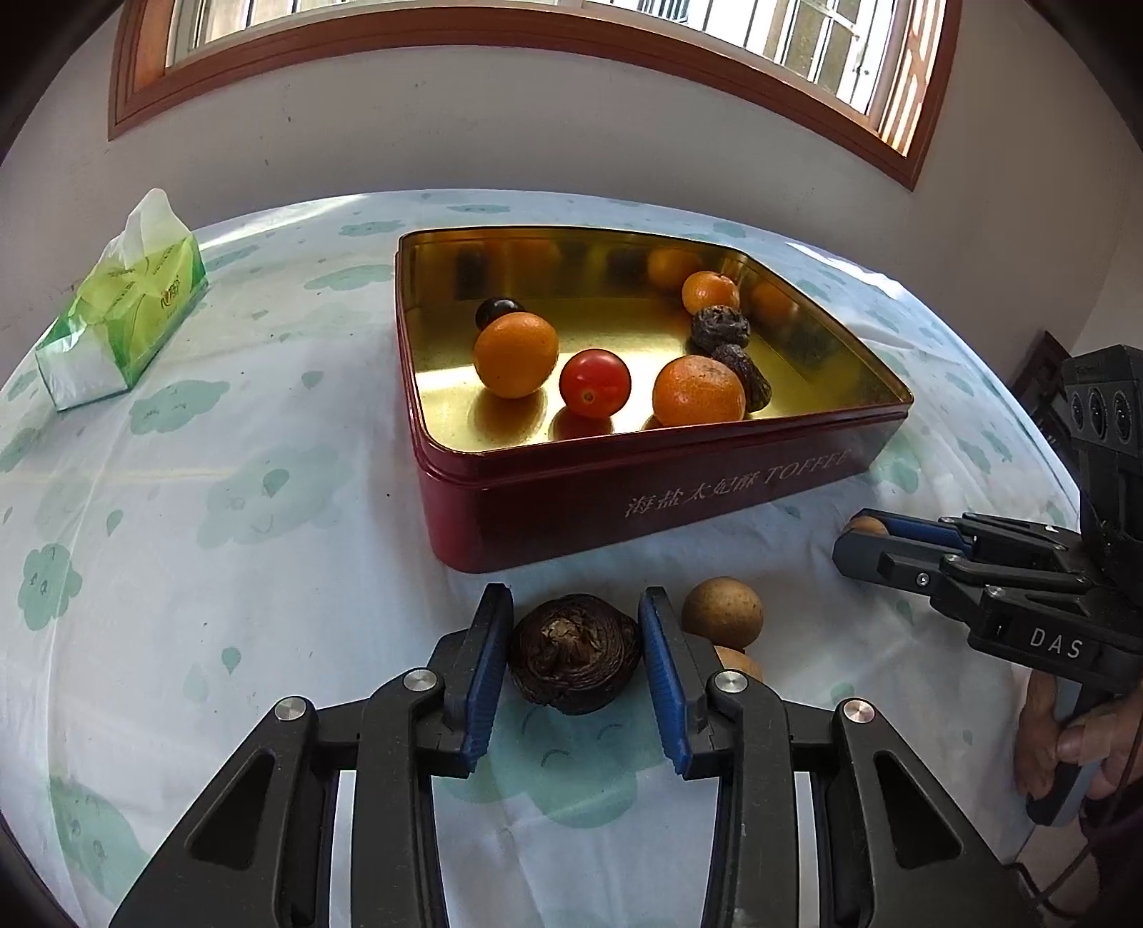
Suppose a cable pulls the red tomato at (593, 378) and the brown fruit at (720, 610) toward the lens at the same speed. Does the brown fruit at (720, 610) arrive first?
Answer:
yes
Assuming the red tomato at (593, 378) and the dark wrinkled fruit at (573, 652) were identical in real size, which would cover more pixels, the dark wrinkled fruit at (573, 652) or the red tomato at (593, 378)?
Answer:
the dark wrinkled fruit
